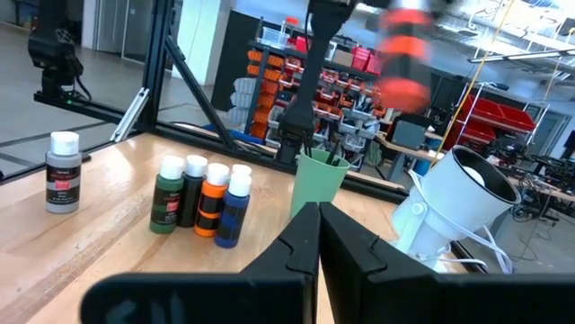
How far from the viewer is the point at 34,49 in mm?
678

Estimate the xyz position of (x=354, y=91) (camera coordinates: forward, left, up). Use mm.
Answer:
(2186, -491, 542)

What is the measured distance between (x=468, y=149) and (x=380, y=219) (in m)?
0.248

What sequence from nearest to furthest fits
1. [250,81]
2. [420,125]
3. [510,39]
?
[420,125] → [250,81] → [510,39]

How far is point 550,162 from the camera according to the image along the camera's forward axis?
2834mm

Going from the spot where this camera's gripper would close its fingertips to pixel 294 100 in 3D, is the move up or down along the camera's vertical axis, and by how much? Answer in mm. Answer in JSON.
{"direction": "up", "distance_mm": 165}

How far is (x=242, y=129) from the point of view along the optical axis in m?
2.774

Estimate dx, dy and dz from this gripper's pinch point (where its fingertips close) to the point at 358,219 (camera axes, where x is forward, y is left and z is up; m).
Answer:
(0.487, -0.130, -0.093)

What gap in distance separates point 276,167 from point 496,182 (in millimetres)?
456

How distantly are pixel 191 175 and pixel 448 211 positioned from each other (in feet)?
1.156

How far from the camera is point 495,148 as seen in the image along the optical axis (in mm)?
2487

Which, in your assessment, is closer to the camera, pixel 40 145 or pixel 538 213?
pixel 40 145

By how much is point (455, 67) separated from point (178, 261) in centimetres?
482.9

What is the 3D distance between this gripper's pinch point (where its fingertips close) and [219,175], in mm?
290

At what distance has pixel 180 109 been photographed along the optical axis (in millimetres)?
3701

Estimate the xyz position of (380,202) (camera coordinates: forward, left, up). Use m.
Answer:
(0.725, -0.227, -0.094)

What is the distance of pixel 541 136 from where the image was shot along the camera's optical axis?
419.3 centimetres

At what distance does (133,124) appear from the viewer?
0.711 metres

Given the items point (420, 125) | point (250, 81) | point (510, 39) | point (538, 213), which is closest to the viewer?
point (420, 125)

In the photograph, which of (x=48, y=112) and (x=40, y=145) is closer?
(x=40, y=145)

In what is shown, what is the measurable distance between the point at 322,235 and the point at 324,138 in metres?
2.231

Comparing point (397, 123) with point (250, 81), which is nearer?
point (397, 123)

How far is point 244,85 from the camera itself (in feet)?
8.785

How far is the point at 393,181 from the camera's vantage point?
8.526 feet

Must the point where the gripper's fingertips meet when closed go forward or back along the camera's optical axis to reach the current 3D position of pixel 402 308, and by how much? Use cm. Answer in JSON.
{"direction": "back", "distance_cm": 6.5}

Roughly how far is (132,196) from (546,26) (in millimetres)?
5022

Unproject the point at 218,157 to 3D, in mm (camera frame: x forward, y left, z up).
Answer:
(706, 169, 17)
